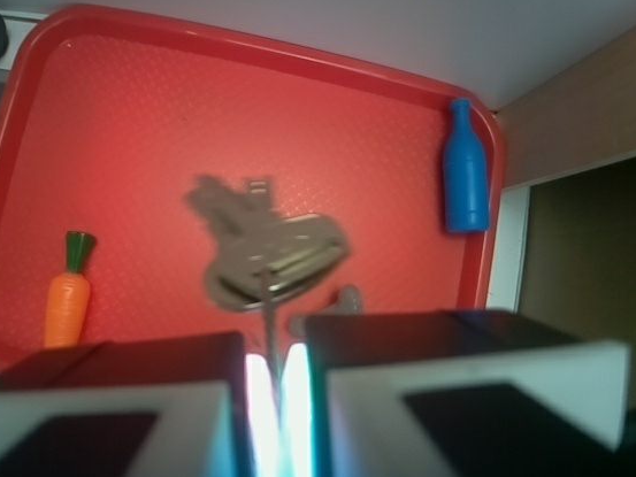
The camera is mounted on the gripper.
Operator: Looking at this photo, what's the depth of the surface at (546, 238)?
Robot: 33.1 cm
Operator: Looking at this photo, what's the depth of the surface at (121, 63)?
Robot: 28.2 cm
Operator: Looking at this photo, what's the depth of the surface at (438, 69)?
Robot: 30.9 cm
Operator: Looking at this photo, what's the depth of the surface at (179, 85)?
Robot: 29.1 cm
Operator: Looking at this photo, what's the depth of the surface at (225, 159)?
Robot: 29.4 cm
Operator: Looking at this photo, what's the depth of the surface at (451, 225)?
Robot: 31.7 cm
